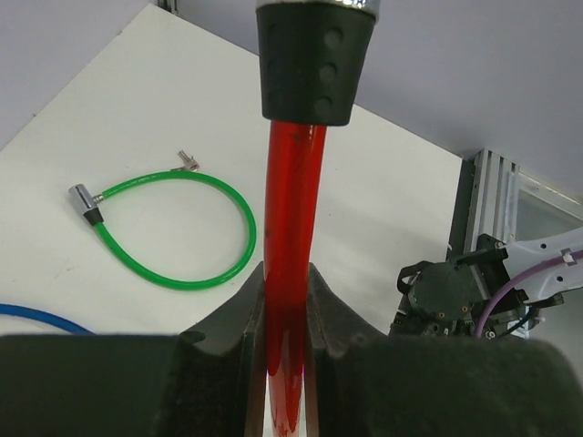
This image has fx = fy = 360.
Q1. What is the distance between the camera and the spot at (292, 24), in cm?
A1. 6.5 cm

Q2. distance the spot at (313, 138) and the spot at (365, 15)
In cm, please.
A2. 2.5 cm

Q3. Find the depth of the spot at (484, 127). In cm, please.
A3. 72.1 cm

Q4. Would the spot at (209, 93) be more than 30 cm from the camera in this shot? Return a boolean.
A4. true

